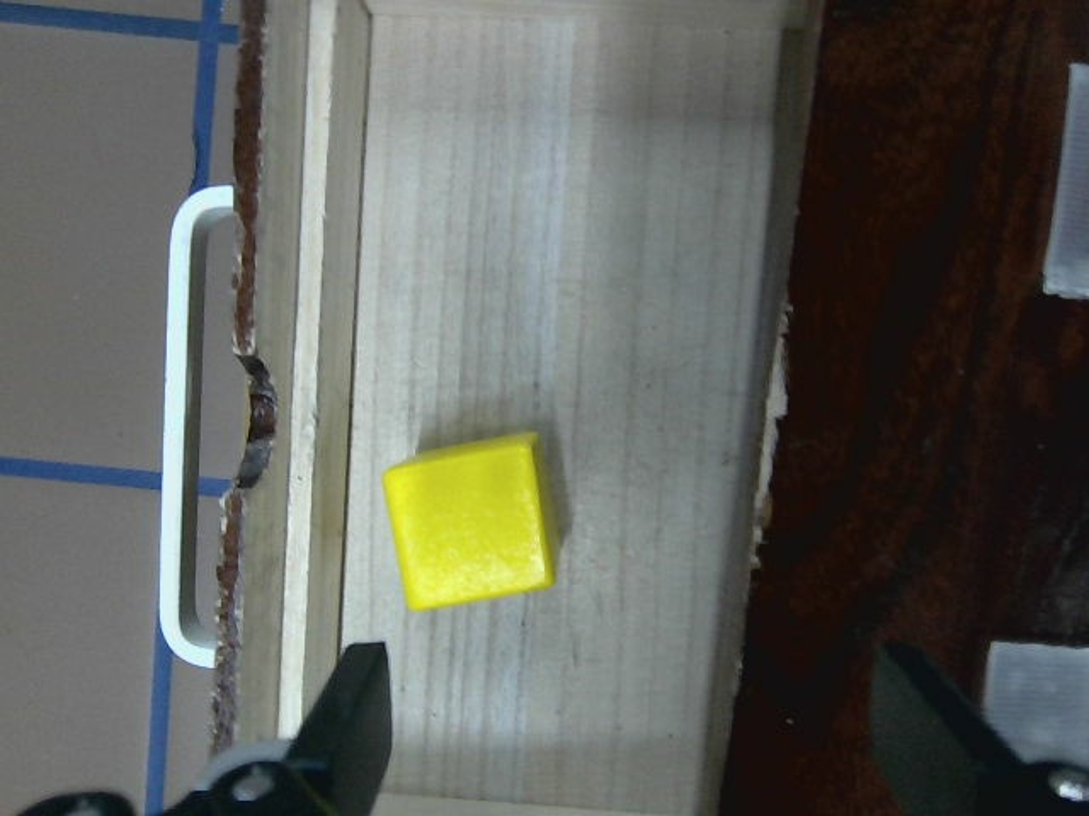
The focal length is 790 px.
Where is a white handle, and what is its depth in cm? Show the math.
Pixel: (206, 208)
Edges: (183, 657), (202, 190)
Span in pixels = √((202 - 183)² + (657 - 190)²) = 467 px
Real span ≈ 15.8 cm
Depth = focal length × real span / span in pixels = 790 × 15.8 / 467 = 26.7 cm
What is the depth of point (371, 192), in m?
0.293
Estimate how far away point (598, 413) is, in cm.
29.7
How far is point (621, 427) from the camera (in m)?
0.297
